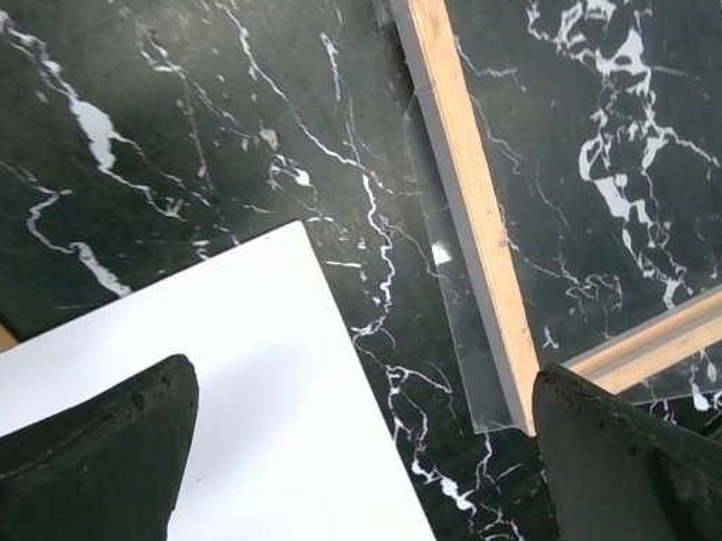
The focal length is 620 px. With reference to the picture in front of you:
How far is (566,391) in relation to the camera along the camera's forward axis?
4.78 inches

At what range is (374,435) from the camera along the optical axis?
320 millimetres

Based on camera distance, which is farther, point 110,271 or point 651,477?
point 110,271

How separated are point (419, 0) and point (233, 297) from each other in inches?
5.82

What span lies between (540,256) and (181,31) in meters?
0.200

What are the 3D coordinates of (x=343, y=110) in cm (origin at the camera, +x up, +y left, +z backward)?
(7.0, 0.8, -27.1)

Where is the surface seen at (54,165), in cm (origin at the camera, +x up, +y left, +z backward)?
(4.1, 12.1, -24.5)

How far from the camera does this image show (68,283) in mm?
258

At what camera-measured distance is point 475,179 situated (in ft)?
0.905

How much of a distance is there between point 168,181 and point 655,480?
0.224 meters

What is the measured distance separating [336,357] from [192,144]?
0.391 ft

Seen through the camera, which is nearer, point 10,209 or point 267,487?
point 10,209

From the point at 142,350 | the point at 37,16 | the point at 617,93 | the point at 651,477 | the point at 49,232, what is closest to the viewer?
the point at 651,477

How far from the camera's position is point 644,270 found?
1.121 ft

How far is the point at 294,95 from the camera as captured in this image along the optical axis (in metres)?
0.264

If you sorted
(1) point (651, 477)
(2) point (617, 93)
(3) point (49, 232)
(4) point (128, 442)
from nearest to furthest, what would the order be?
1. (1) point (651, 477)
2. (4) point (128, 442)
3. (3) point (49, 232)
4. (2) point (617, 93)

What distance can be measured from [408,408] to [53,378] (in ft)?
0.558

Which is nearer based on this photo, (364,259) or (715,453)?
(715,453)

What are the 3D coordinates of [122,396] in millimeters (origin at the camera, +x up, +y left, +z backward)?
(-23, 44, -113)

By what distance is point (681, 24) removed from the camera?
0.307 m

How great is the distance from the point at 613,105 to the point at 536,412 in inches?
8.64

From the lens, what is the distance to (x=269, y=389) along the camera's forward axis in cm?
29.6

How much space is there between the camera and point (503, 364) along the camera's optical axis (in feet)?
1.033
